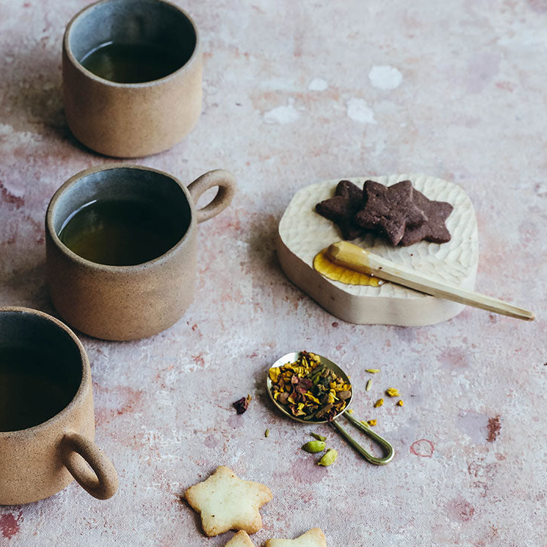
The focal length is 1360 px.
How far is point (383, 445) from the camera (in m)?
0.734
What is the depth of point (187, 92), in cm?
83.1
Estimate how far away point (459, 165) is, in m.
0.871
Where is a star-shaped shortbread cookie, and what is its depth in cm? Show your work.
Position in the image: (228, 502)
Edges: (185, 497), (268, 501)
Apparent size = sqrt((268 - 185)^2 + (501 - 497)^2) = 83 px
True size ≈ 4.3 cm
Distance from the camera = focal length * true size / apparent size = 1360 * 4.3 / 83 = 70.5 cm
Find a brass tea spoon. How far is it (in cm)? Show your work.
Position in the image: (344, 413)
Edges: (275, 362), (389, 459)
Apparent size = sqrt((389 - 275)^2 + (459 - 362)^2) = 150 px
True size ≈ 8.1 cm
Distance from the camera = focal length * true size / apparent size = 1360 * 8.1 / 150 = 73.4 cm
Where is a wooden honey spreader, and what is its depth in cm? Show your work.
Position in the image: (416, 279)
Edges: (326, 251), (533, 319)
Apparent size = sqrt((533 - 326)^2 + (319 - 251)^2) = 218 px
True size ≈ 12.4 cm
Distance from the camera = focal length * true size / apparent size = 1360 * 12.4 / 218 = 77.4 cm
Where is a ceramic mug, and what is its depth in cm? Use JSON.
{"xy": [16, 447], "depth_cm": 66.2}
